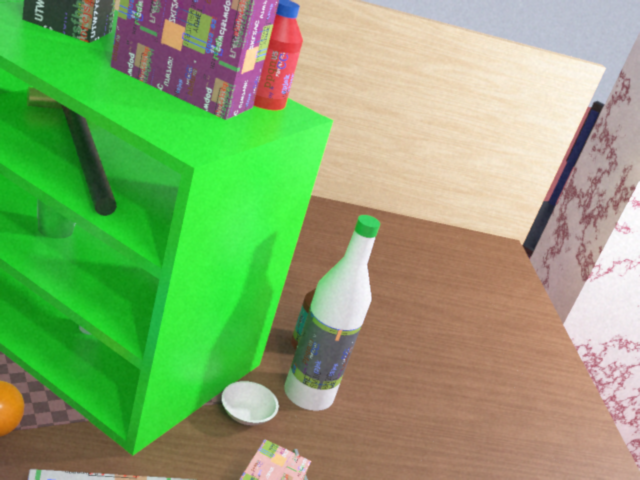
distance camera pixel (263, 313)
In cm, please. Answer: It's roughly 111.9cm from the lens.
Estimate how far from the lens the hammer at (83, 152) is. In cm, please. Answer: Somewhere near 98.7cm.
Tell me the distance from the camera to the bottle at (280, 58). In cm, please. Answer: The depth is 94.2cm.
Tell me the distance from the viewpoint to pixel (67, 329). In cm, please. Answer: Roughly 113.2cm from the viewpoint.
